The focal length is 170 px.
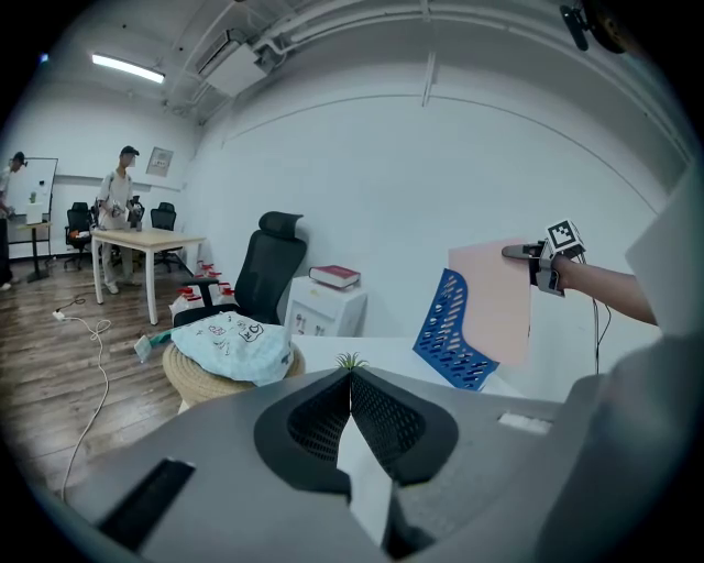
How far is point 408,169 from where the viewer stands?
30.76 inches

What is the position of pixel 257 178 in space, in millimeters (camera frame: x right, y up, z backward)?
(-872, 977, -1279)

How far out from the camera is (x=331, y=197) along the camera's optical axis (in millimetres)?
984

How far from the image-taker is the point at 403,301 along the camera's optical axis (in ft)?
2.833

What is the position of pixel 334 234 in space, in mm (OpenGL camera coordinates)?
(-103, 299, -995)

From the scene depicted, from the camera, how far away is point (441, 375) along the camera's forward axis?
45.6 cm

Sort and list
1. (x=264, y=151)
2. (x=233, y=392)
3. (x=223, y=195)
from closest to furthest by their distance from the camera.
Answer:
(x=233, y=392) < (x=264, y=151) < (x=223, y=195)

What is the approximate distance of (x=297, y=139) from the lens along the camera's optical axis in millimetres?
1066

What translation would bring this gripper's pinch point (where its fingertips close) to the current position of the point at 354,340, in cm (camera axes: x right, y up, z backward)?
(0.2, -14.0, -43.6)

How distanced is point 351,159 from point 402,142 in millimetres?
325

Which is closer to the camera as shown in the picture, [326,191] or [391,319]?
[391,319]

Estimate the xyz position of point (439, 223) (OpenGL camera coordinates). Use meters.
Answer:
(0.439, 0.299, -0.752)

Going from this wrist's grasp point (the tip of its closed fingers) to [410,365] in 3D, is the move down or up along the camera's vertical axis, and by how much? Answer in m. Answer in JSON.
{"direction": "down", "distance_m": 0.209}

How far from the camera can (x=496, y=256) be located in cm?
35.6

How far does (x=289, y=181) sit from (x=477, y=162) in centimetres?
124.1

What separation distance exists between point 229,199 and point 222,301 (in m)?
1.215

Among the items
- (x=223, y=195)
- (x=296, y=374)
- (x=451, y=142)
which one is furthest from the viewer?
(x=223, y=195)

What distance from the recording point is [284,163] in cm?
113.5

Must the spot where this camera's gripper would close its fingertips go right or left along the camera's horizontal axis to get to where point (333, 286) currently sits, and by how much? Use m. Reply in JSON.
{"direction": "left", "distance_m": 0.087}

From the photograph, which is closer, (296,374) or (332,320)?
(296,374)

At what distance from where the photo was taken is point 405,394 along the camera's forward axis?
2.52 inches

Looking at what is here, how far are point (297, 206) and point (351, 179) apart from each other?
0.433 m

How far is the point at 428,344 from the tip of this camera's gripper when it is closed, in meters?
0.511

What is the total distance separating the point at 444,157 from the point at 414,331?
3.143ft

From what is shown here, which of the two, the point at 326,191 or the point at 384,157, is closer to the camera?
the point at 384,157

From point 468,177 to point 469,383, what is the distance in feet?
2.994

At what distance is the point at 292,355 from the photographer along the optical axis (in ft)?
0.747
